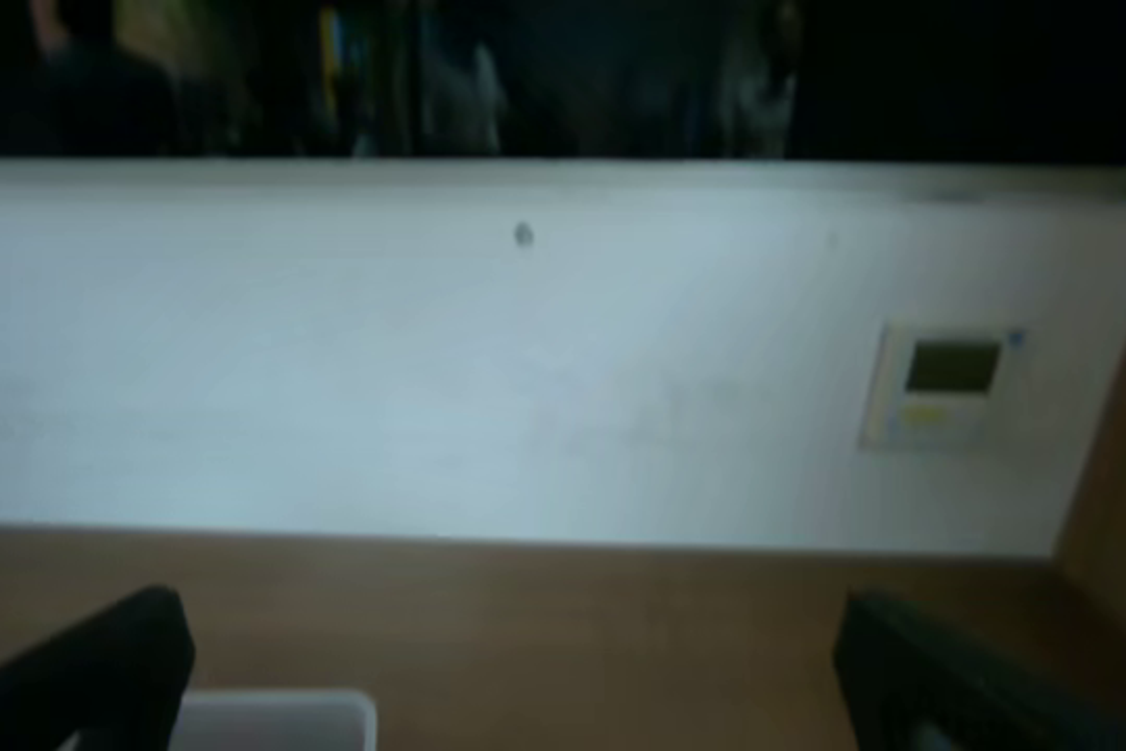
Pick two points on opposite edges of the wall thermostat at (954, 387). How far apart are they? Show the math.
Real size ≈ 11.6 cm
Edges: (873, 386), (1000, 388)
Size in pixels = √((1000 - 873)² + (388 - 386)²) = 127 px
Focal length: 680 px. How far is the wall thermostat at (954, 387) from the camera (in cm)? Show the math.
Depth = focal length × real size / size in pixels = 680 × 11.6 / 127 = 62.1 cm
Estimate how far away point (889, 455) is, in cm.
65.5
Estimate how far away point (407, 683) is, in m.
0.55
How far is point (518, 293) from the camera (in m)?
0.62
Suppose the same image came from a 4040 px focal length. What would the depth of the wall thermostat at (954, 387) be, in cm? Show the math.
Depth = focal length × real size / size in pixels = 4040 × 11.6 / 127 = 369.0 cm
